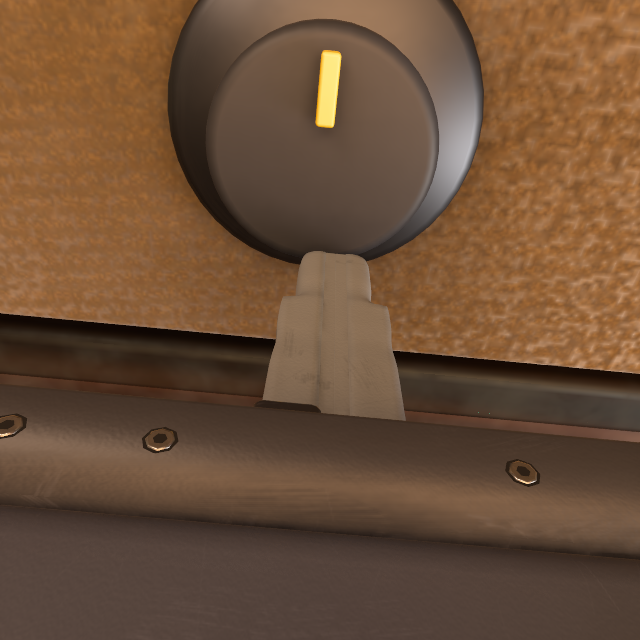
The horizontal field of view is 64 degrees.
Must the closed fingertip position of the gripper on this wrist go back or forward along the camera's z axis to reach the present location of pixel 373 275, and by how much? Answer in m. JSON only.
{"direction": "forward", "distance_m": 0.057}

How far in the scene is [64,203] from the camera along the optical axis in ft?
0.68

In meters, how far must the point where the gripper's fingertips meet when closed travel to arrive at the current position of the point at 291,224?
0.02

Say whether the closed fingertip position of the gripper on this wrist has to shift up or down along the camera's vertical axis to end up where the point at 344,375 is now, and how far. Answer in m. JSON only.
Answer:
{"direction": "down", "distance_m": 0.024}

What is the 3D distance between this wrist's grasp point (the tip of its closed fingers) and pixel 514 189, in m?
0.09

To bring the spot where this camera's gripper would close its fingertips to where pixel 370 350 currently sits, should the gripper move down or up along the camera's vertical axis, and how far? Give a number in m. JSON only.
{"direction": "down", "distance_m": 0.019}

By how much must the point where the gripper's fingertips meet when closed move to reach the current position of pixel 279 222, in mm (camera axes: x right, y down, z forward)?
(-16, -18, -5)

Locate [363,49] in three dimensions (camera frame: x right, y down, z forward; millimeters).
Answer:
(11, -70, 133)

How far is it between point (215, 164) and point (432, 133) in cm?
6.2

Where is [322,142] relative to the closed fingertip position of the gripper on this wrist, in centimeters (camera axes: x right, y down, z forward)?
(-0.3, -3.8, -1.8)

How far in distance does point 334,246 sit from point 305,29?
60 mm

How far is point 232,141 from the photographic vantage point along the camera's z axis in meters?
0.15

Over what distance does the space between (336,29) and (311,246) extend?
60 mm

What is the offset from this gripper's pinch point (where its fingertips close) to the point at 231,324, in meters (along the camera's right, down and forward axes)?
(-0.044, 0.014, 0.073)

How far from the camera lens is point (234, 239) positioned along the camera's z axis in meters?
0.21

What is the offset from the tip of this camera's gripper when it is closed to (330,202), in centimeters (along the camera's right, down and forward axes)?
(-0.1, -2.3, -0.9)

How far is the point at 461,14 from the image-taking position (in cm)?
16.1

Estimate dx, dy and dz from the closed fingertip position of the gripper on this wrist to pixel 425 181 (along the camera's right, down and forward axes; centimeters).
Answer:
(2.7, -2.8, -1.3)

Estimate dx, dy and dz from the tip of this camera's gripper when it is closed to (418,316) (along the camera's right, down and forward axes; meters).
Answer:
(0.040, 0.011, 0.068)

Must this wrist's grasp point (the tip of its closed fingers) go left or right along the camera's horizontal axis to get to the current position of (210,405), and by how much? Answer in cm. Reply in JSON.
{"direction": "left", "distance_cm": 2.0}
